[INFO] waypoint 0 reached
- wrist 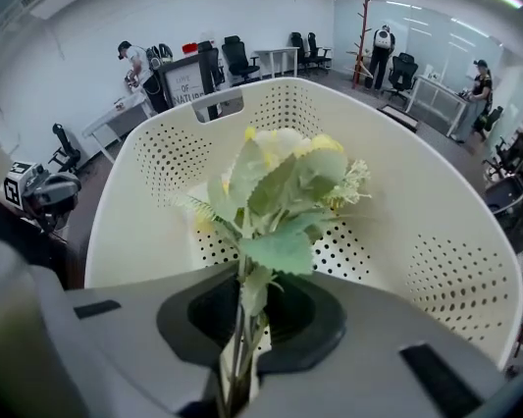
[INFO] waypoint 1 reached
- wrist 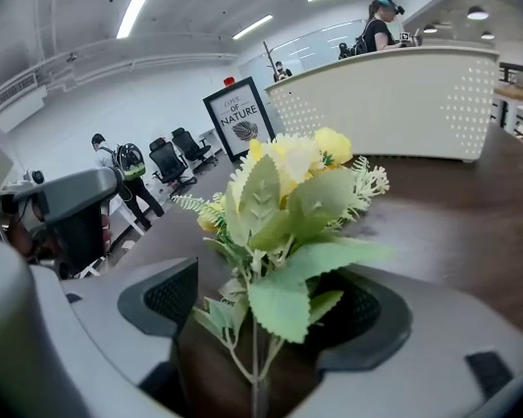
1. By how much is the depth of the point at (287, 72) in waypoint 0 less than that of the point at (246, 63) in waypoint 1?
59 centimetres
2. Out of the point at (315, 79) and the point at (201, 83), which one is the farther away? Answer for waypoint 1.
the point at (201, 83)
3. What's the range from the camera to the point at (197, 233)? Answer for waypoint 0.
22 centimetres
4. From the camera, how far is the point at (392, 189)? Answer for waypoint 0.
12 centimetres
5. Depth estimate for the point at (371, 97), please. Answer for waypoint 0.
212 centimetres
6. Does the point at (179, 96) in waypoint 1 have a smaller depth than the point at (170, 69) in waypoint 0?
no
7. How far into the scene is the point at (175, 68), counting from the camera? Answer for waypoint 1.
254 centimetres
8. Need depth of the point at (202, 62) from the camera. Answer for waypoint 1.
307 centimetres
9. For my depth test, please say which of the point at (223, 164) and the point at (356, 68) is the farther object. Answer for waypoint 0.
the point at (356, 68)
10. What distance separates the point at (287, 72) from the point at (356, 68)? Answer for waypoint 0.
194 centimetres
